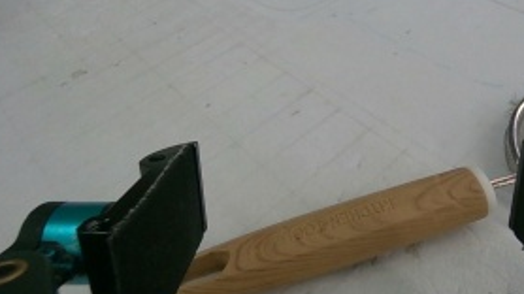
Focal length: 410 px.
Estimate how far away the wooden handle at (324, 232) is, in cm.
13.7
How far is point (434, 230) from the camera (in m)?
0.139
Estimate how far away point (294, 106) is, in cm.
20.1
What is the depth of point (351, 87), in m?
0.208
